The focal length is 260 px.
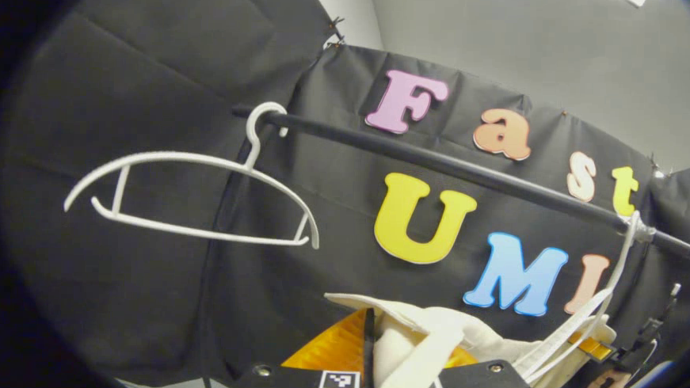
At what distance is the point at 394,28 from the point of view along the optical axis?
7.046 ft

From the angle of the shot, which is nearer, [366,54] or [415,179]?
[415,179]

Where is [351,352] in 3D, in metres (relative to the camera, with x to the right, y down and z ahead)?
(0.000, 0.086, 0.098)

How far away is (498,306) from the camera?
694 mm

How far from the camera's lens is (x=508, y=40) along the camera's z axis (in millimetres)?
1488

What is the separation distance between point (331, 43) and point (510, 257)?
1.414 metres

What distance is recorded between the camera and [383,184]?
3.023 ft

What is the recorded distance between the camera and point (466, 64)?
2.141 meters

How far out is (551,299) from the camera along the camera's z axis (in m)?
0.637

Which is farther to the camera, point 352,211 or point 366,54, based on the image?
point 366,54

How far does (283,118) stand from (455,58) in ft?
8.861

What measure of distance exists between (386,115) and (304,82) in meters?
0.435

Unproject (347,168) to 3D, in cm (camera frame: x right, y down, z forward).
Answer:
(0.8, -11.2, 96.9)

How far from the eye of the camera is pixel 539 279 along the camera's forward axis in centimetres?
66.1

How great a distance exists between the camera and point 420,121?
3.204ft

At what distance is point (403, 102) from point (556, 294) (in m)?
1.118

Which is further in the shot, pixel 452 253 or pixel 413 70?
pixel 413 70

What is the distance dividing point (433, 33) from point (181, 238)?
275.2cm

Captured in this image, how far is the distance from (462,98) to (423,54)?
1.959 meters

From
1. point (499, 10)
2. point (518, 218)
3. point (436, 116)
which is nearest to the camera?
point (518, 218)

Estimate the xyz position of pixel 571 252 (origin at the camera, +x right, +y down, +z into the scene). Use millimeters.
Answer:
(852, 276, 655)

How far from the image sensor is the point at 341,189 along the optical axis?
953 millimetres

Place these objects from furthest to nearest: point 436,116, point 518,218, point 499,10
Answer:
point 499,10, point 436,116, point 518,218
